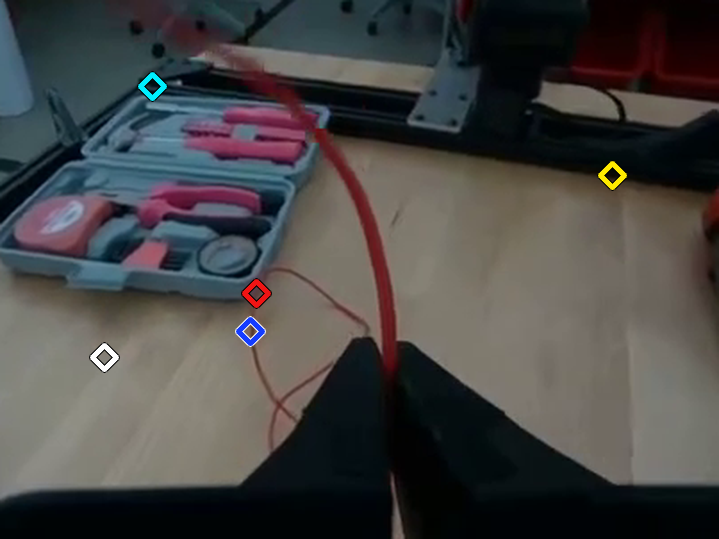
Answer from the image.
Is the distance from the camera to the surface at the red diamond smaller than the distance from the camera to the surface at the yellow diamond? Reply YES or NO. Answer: YES
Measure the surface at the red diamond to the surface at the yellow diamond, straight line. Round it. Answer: 33 centimeters
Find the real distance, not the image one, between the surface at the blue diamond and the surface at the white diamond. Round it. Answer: 9 centimeters
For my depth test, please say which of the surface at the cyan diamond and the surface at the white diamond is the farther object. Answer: The surface at the cyan diamond
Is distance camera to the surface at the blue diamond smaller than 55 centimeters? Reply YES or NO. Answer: YES
